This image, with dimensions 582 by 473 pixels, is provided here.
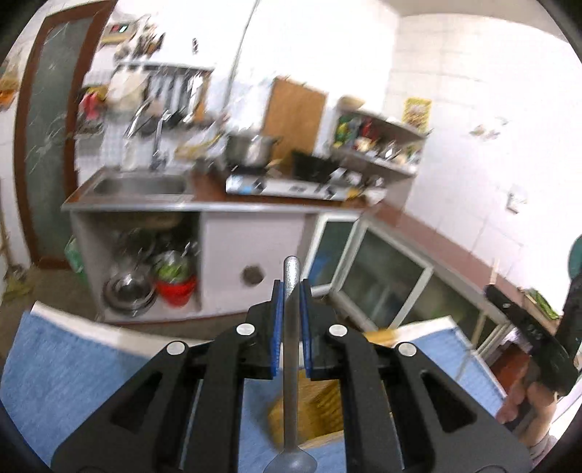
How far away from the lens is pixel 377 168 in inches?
71.30

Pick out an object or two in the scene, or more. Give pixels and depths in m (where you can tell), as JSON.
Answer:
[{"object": "yellow basket", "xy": [320, 400], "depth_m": 0.254}, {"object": "blue towel", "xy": [54, 368]}]

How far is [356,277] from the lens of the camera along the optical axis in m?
1.379

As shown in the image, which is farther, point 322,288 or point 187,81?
point 322,288

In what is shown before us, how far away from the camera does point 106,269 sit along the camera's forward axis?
0.963 meters

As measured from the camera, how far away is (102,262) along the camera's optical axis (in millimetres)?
896

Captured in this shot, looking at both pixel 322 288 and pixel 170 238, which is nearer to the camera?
pixel 170 238

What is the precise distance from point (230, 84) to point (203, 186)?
2.204 ft

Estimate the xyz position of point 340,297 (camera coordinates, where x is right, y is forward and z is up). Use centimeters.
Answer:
(33.8, 145.9, -44.5)

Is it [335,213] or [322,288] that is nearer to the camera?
[335,213]

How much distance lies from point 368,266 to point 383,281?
141 mm

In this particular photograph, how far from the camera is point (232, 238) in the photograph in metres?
1.033

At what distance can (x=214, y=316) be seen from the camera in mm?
1162

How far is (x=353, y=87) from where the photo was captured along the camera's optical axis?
1497 millimetres

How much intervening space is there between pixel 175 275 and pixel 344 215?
97.0 centimetres

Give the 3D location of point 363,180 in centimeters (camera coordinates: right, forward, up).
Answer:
(63.1, 183.9, 44.3)

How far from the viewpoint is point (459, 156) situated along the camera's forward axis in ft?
3.896

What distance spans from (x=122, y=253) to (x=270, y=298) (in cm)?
100.2
